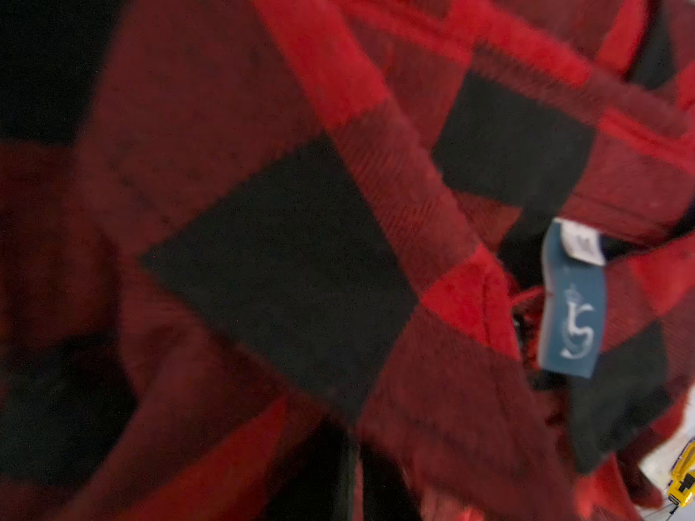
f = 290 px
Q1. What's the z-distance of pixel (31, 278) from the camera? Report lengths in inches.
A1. 2.5in

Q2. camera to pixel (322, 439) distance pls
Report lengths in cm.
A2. 7.6cm

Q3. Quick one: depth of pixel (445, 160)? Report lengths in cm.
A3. 6.9cm

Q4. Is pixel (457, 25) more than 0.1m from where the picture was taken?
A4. no

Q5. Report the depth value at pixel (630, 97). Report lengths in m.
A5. 0.074m

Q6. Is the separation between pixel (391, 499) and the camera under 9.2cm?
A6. yes

